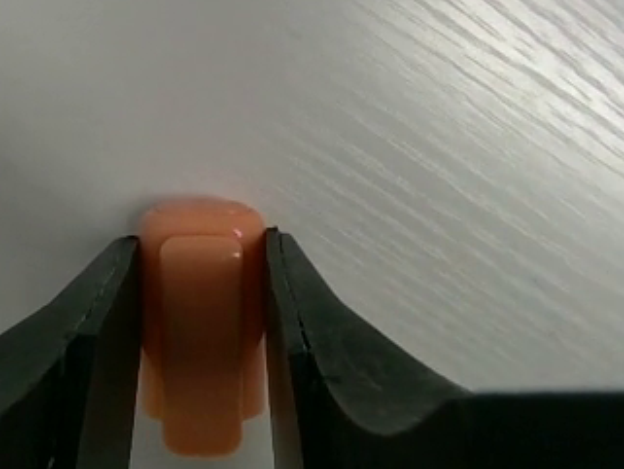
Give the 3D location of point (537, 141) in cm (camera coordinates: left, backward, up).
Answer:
(-4.4, -15.4, 1.8)

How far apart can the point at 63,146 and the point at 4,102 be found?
14 mm

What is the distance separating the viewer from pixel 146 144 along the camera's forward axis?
143 mm

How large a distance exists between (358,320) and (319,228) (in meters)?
0.05

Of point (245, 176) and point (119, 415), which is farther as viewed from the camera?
point (245, 176)

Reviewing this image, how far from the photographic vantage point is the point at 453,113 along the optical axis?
0.15 metres

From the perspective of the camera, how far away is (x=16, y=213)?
14.1 cm

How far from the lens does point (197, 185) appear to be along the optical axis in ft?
0.48

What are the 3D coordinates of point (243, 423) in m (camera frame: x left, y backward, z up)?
(0.014, -0.155, -0.037)

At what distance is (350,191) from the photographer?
0.15 metres

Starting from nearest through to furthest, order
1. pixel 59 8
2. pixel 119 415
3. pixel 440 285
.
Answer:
1. pixel 119 415
2. pixel 59 8
3. pixel 440 285

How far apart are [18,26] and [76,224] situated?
0.127ft

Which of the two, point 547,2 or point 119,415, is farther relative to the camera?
point 547,2

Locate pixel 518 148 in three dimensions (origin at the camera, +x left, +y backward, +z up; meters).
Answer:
(-0.040, -0.154, 0.017)

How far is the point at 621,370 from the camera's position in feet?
0.54

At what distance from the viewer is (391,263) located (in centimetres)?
15.4

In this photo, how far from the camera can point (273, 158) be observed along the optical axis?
14.7cm

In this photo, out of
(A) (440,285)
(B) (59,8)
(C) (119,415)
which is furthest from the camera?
(A) (440,285)

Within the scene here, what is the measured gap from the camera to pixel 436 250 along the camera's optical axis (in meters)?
0.15

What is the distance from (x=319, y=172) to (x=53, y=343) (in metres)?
0.07

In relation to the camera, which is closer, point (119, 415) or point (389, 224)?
point (119, 415)

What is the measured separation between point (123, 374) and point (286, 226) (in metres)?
0.05
